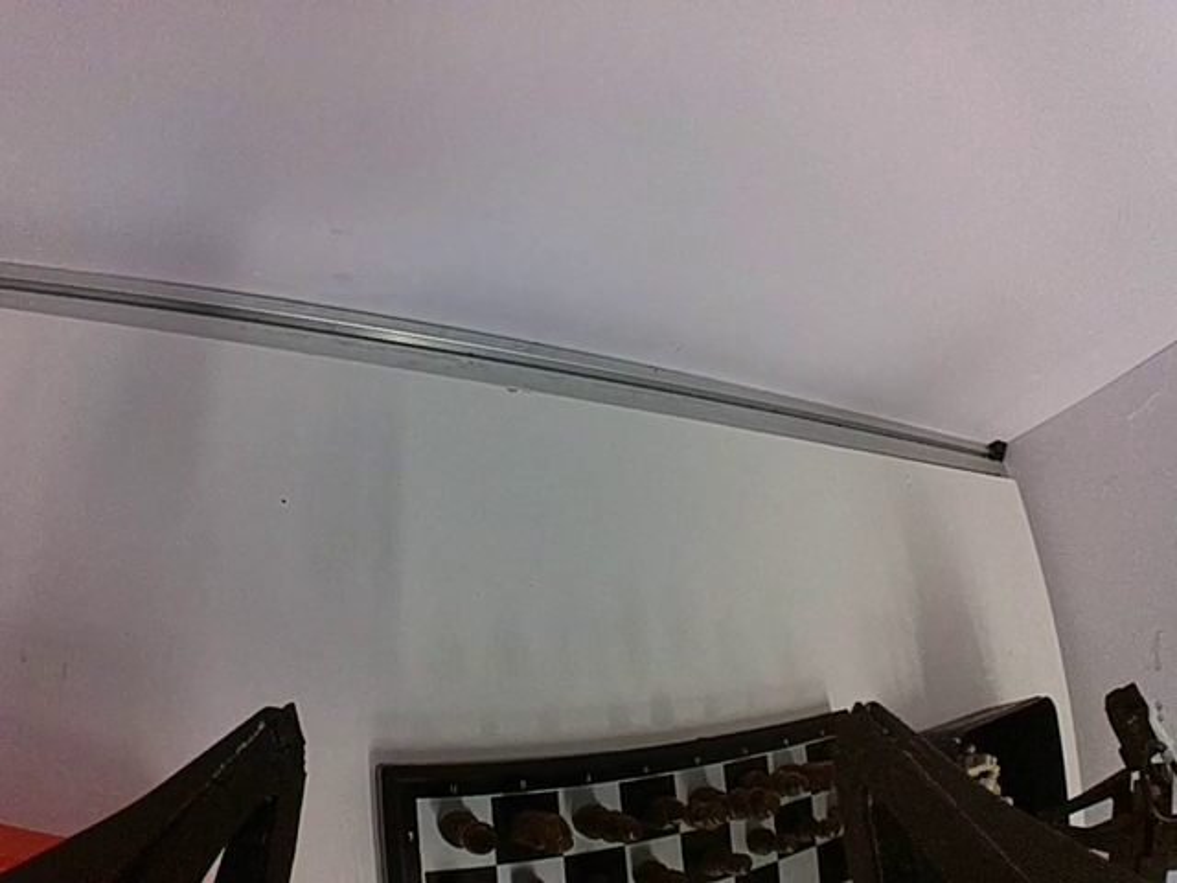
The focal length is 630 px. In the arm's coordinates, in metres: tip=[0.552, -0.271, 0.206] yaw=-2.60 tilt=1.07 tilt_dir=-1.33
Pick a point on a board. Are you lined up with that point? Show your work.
Board: at (615, 780)
Going straight down, the gripper lands at: (365, 758)
Gap right in the image ≈ 0.114 m
Gap up in the image ≈ -0.005 m
Image right, in the arm's axes = (cos(yaw), sin(yaw)) = (cos(-2.60), sin(-2.60)) = (-0.857, -0.516)
Image up, in the arm's axes = (-sin(yaw), cos(yaw)) = (0.516, -0.857)
Move = gap right × image right + gap up × image up = 0.114 × (-0.857, -0.516) + (-0.005) × (0.516, -0.857) = (-0.100, -0.055) m
Goal = tip + move = (0.552, -0.271) + (-0.100, -0.055) = (0.452, -0.326) m
Distance to move = √((-0.100)² + (-0.055)²) = 0.114 m
Lined up (within 0.02 m)? 0.114 ≥ 0.02, so no
